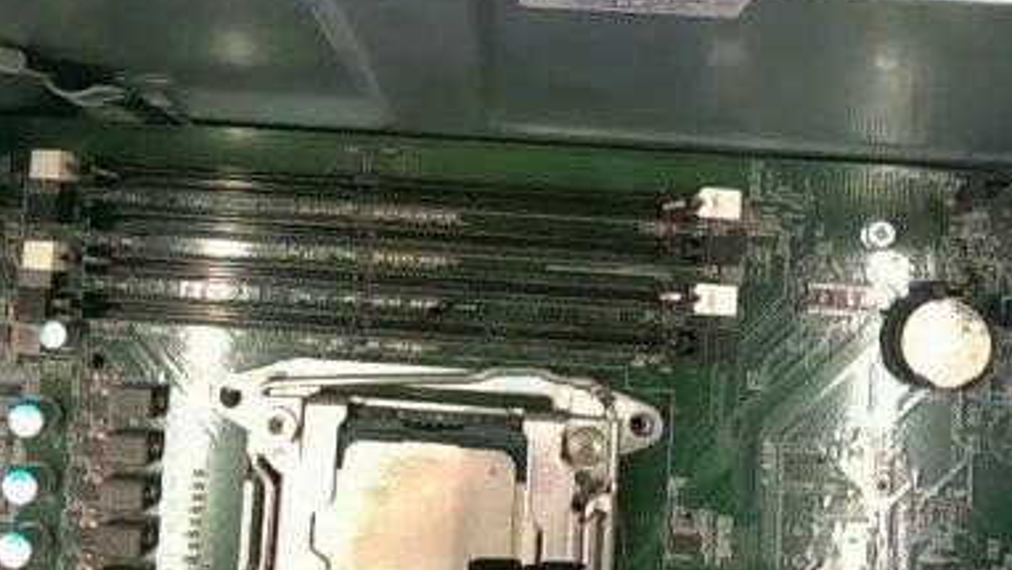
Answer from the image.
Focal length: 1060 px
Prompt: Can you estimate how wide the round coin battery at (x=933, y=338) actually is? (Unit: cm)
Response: 2.4 centimetres or so.

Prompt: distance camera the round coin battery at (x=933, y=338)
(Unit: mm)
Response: Estimated at 233 millimetres.

